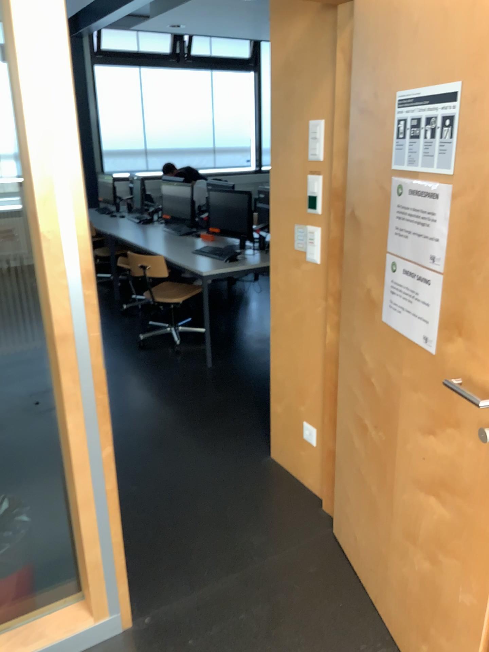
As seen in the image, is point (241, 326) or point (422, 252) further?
point (241, 326)

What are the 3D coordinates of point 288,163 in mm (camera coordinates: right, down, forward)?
(185, -648, 2277)

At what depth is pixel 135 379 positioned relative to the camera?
12.6ft

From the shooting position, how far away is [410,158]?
1.41 meters

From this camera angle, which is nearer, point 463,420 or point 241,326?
point 463,420

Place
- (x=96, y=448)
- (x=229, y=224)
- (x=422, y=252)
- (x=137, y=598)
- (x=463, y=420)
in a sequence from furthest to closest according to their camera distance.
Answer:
1. (x=229, y=224)
2. (x=137, y=598)
3. (x=96, y=448)
4. (x=422, y=252)
5. (x=463, y=420)

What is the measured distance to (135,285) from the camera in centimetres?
439

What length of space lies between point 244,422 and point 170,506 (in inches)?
33.6

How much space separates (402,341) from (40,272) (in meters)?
1.00

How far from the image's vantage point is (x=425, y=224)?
137 cm

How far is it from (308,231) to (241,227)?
2399 mm

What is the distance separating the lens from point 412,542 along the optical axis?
1.58 m

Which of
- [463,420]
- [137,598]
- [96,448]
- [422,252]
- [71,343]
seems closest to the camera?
[463,420]

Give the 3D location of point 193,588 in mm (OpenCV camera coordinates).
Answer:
(-185, 997, 2025)

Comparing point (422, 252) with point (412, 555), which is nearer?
point (422, 252)

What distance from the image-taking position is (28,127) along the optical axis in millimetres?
1328

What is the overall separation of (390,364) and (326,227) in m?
0.69

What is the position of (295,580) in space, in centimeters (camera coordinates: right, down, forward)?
(19, 98, 205)

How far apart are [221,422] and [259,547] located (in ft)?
3.53

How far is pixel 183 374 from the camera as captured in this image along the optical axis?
3916 millimetres

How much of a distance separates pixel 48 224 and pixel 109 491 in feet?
2.75

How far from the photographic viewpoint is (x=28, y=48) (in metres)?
1.28

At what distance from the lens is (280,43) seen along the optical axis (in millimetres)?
2176
